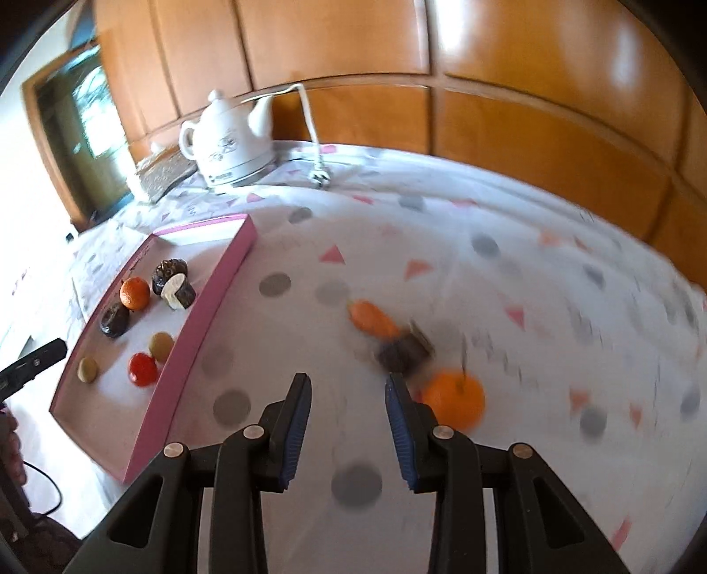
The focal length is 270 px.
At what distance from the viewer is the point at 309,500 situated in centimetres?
13.3

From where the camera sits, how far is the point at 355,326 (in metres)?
0.212

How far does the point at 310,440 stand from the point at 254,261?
7.56 inches

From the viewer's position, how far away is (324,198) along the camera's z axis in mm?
315

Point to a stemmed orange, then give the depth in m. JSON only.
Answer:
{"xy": [455, 400], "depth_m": 0.138}

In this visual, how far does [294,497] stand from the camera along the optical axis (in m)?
0.134

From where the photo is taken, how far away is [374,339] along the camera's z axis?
203 mm

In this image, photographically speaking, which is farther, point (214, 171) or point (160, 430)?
point (214, 171)

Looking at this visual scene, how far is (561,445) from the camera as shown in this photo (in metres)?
0.129

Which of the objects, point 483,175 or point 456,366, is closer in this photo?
point 456,366

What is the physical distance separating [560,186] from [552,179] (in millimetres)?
16

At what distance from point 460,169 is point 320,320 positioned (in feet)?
0.989

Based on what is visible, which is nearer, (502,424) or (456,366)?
(502,424)

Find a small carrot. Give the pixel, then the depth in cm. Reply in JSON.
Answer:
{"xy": [374, 319], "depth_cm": 19.9}

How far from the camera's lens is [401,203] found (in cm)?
28.8

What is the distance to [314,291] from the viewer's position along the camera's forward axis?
23.9 cm

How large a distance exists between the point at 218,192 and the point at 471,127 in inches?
17.04

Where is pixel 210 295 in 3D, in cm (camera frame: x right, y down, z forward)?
(-12.2, -1.2, 22.1)

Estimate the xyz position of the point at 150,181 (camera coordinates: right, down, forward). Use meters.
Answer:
(-0.473, -0.306, 0.473)
